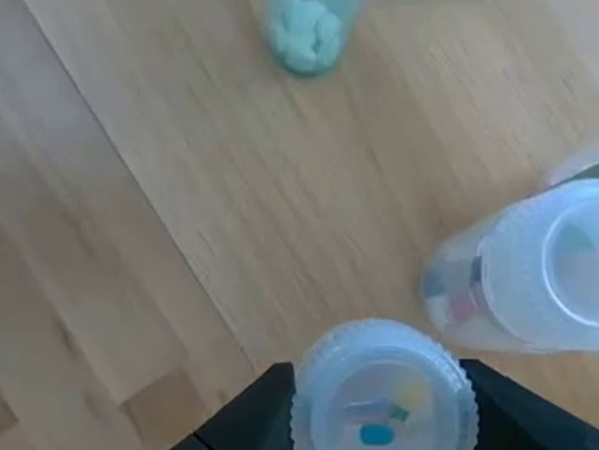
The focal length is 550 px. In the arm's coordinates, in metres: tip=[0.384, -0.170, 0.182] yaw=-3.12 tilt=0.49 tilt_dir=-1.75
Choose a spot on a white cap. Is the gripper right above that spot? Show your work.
White cap: pixel (382, 407)
Going straight down, the gripper lands at: (381, 383)
Offset right in the image ≈ -0.004 m
Offset up in the image ≈ -0.003 m
Image right, in the arm's axes = (cos(yaw), sin(yaw)) = (cos(-3.12), sin(-3.12)) = (-1.000, -0.022)
Image up, in the arm's axes = (-sin(yaw), cos(yaw)) = (0.022, -1.000)
Move = offset right × image right + offset up × image up = -0.004 × (-1.000, -0.022) + (-0.003) × (0.022, -1.000) = (0.004, 0.003) m
Target = tip + move = (0.384, -0.170) + (0.004, 0.003) = (0.388, -0.167) m
Length of the move = √(0.004² + 0.003²) = 0.005 m
Lined up (within 0.02 m)? 0.005 < 0.02, so yes
